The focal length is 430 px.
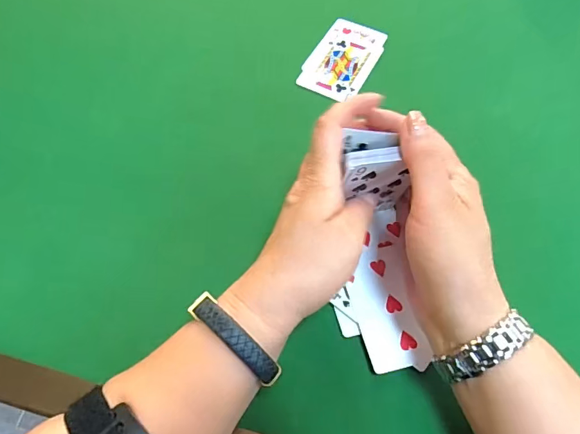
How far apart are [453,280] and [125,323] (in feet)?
0.78

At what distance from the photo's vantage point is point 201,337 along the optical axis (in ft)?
0.80

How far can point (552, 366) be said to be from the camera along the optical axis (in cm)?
22.7

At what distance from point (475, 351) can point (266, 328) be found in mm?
112

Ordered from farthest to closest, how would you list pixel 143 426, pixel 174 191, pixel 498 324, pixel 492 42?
1. pixel 492 42
2. pixel 174 191
3. pixel 498 324
4. pixel 143 426

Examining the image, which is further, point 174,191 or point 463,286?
point 174,191

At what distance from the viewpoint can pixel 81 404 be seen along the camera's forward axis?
22.9 cm

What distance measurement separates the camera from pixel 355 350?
29.8 centimetres

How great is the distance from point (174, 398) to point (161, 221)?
0.18 m

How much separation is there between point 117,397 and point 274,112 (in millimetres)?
274

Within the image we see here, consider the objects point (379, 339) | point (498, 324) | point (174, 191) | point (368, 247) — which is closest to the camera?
point (498, 324)

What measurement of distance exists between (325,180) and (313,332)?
0.11m

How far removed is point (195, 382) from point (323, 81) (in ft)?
0.98

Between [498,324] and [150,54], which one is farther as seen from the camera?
[150,54]

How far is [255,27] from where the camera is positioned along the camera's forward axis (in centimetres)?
44.4

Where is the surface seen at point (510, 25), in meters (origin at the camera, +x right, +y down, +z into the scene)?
(0.229, -0.199, 0.449)

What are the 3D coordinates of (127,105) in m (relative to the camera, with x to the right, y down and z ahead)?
(-0.147, -0.101, 0.393)

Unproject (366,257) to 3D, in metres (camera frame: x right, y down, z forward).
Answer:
(0.058, 0.031, 0.328)

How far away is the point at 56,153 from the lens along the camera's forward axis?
0.37 m

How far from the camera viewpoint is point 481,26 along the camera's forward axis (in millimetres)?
455

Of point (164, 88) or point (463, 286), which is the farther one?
point (164, 88)

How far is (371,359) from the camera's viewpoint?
0.29 m

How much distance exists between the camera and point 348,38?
44.4 centimetres
